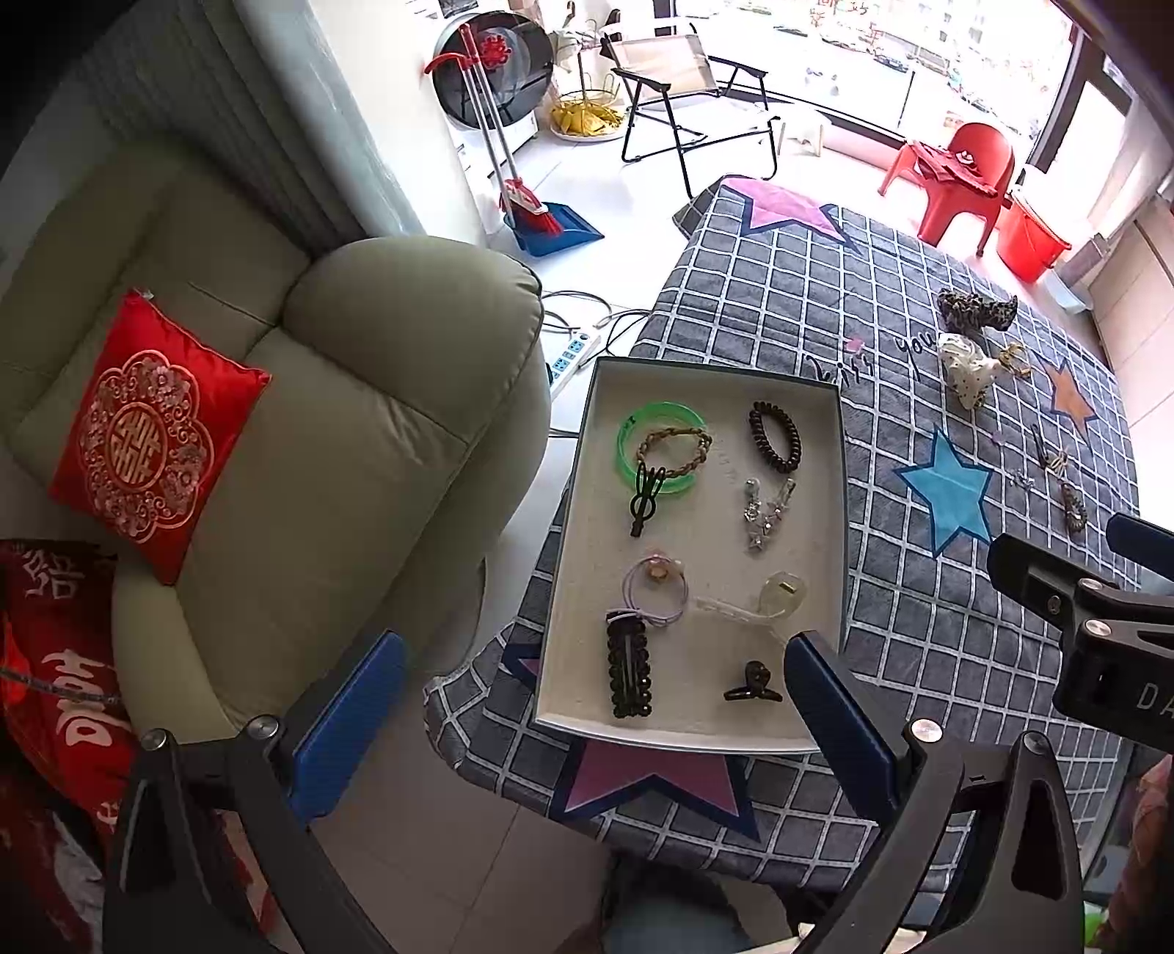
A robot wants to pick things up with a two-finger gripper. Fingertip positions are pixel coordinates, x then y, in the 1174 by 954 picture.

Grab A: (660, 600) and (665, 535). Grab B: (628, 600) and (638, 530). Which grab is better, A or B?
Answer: A

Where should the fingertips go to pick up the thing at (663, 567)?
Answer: [[655, 592], [661, 542]]

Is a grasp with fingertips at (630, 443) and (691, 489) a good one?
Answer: Yes

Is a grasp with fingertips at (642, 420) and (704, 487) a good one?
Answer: Yes

